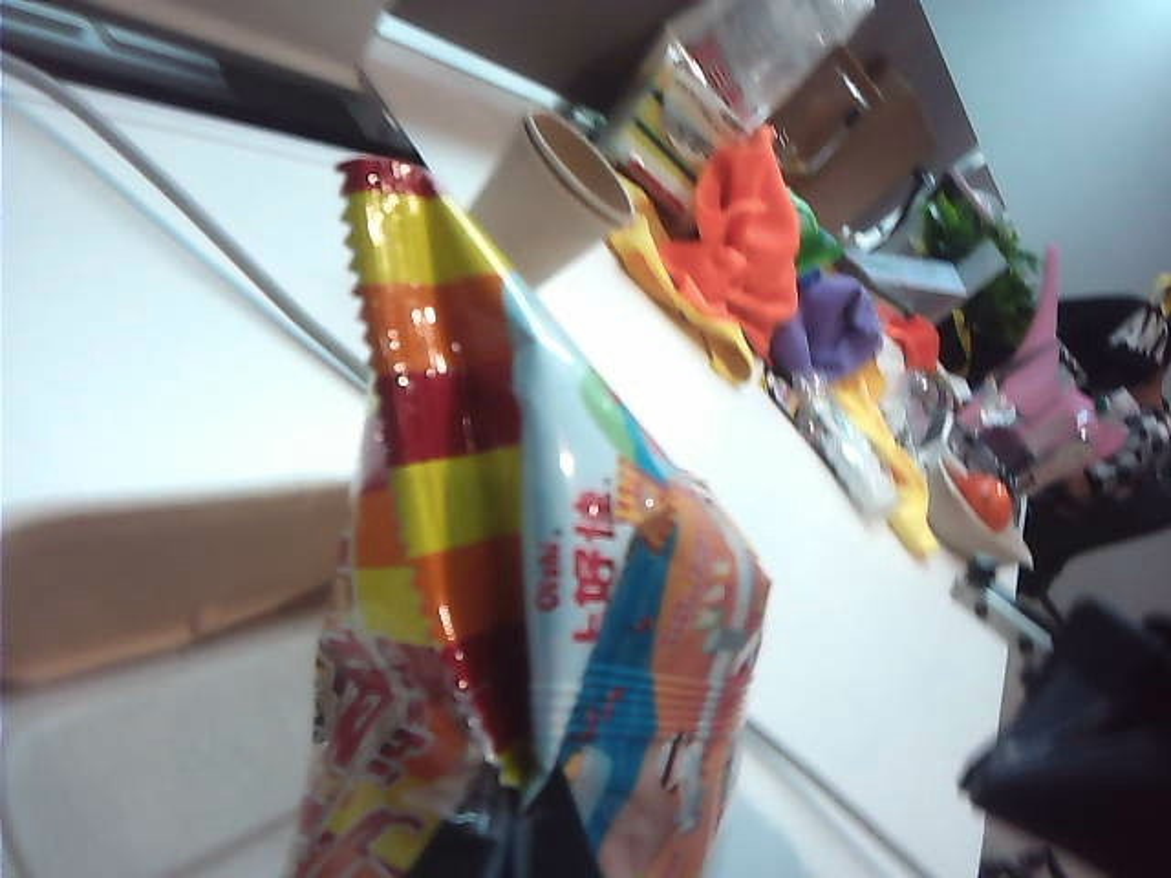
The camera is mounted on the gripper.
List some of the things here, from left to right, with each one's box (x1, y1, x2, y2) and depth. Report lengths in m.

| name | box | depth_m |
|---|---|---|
| brown paper cup | [472, 113, 633, 287] | 0.433 |
| yellow cloth | [607, 179, 754, 382] | 0.701 |
| orange cloth | [661, 126, 800, 359] | 0.762 |
| purple cloth | [770, 273, 882, 380] | 0.862 |
| brown cardboard box | [774, 49, 935, 232] | 1.184 |
| yellow cloth | [833, 360, 939, 558] | 0.898 |
| green potted plant | [919, 185, 1039, 384] | 1.370 |

